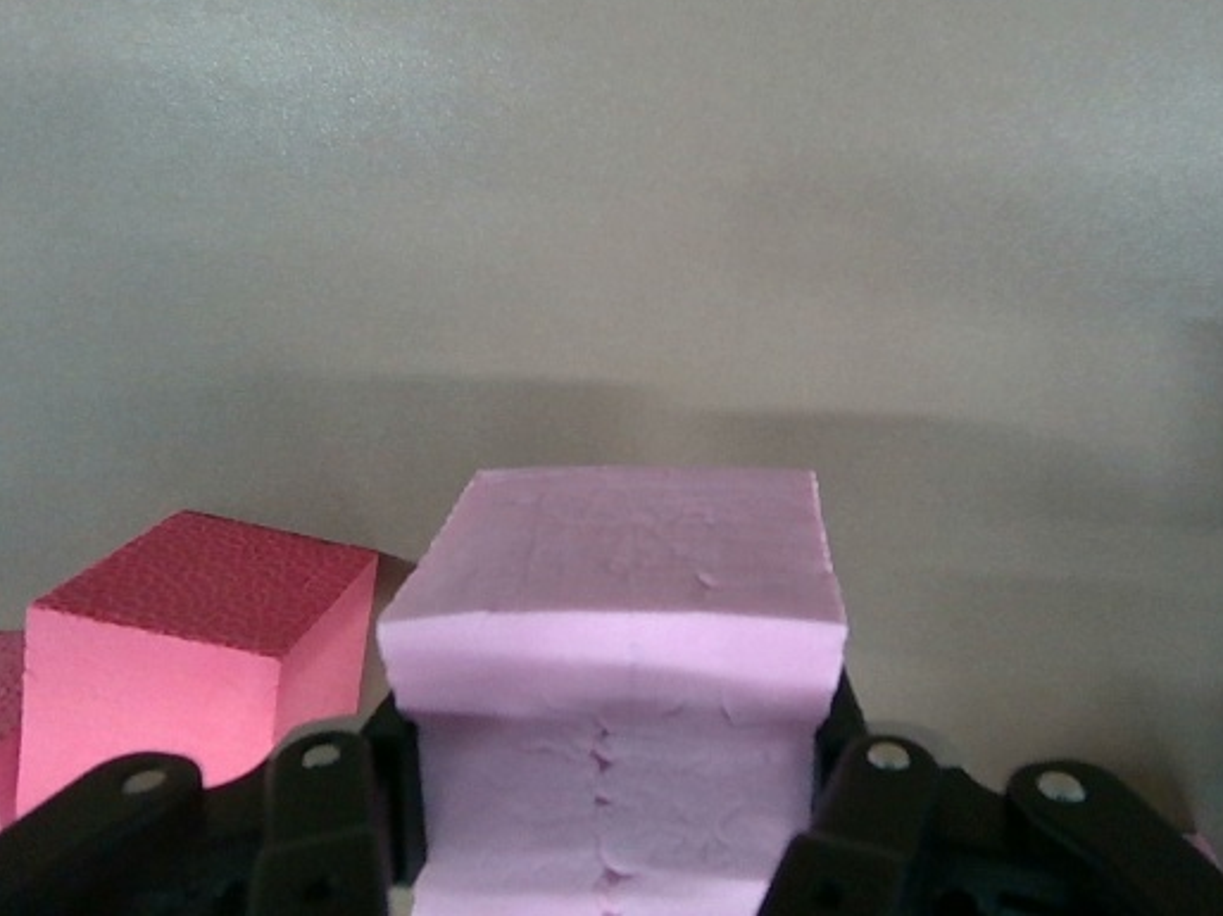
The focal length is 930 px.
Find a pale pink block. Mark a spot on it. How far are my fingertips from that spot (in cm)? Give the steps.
Where the fingertips would meet: at (632, 703), depth ~ 16.4 cm
Pale pink block: at (574, 593), depth ~ 12.6 cm
Ahead = object depth - fingertip depth = 12.6 - 16.4 = -3.8 cm
Right of the fingertips ~ -0.5 cm
Down from the fingertips ~ -3.0 cm
Distance = sqrt(ahead**2 + right**2 + down**2) = sqrt((-3.8)**2 + (-0.5)**2 + (-3.0)**2) = 4.9 cm
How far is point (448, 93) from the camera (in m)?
0.236
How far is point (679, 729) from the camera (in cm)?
12.4
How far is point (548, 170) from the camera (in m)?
0.239
